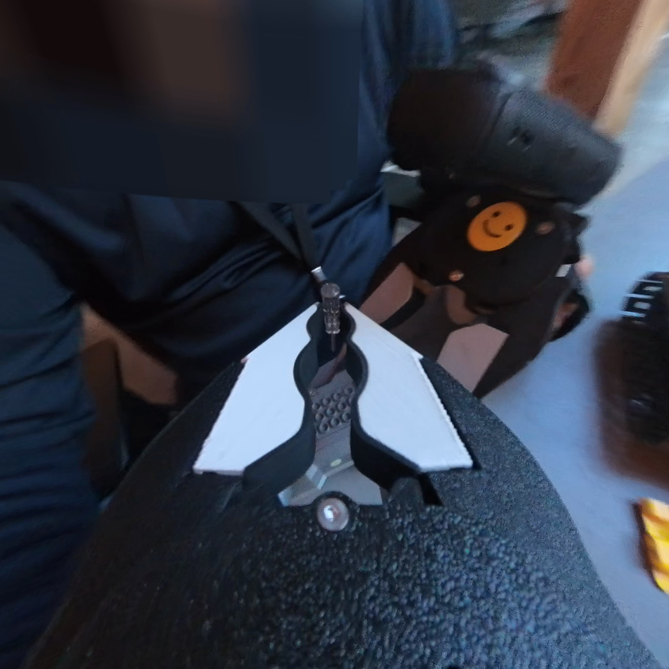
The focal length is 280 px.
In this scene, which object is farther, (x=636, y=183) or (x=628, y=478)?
(x=636, y=183)

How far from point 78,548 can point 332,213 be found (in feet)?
1.066

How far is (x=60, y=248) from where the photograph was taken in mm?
211

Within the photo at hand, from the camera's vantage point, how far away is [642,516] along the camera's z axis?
14.8 cm

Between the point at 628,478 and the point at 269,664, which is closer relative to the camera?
the point at 269,664

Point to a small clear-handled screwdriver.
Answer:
(330, 308)

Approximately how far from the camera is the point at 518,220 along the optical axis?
0.452 ft

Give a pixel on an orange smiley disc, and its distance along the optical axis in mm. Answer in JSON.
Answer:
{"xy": [497, 226], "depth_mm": 144}

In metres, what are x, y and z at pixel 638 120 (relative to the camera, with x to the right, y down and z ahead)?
(1.804, -1.272, 1.667)

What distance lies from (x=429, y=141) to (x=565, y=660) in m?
0.112

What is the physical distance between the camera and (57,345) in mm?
209

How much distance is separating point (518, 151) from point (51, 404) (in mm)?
295

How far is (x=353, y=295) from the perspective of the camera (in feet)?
1.020

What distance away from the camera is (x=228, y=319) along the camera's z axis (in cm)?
28.3

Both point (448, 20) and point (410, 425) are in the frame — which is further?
point (448, 20)

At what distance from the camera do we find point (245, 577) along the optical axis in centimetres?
4.4

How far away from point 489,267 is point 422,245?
0.042 metres

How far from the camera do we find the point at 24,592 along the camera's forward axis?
0.495ft

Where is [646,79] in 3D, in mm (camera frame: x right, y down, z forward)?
(2209, -1805, 1985)
